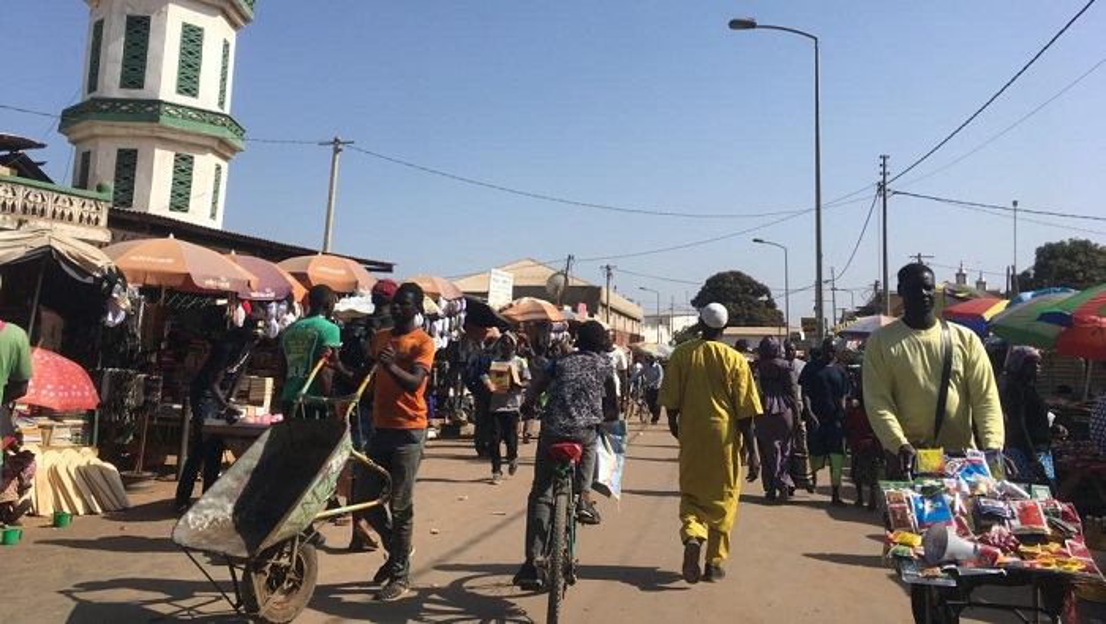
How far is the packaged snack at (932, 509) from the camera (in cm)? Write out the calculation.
Endpoints: (913, 511), (951, 511)
Physical size ≈ 16.4 cm
Size in pixels = 951 - 913 = 38 px
Focal length ≈ 750 px
Distance = focal length × physical size / size in pixels = 750 × 16.4 / 38 = 323.7 cm
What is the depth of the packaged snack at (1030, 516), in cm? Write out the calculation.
Endpoints: (1012, 529), (1049, 529)
Physical size ≈ 15.5 cm
Size in pixels = 1049 - 1012 = 37 px
Distance = focal length × physical size / size in pixels = 750 × 15.5 / 37 = 314.2 cm
